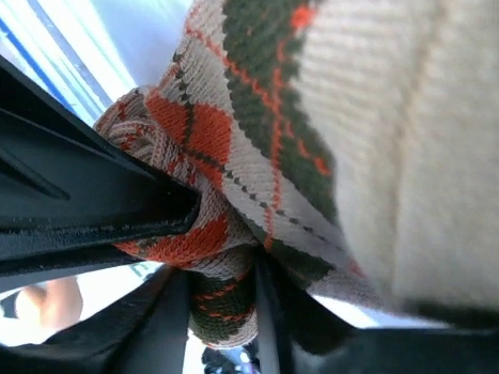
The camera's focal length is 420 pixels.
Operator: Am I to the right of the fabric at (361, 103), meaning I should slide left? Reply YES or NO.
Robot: NO
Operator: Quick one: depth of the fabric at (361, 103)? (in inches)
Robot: 2.0
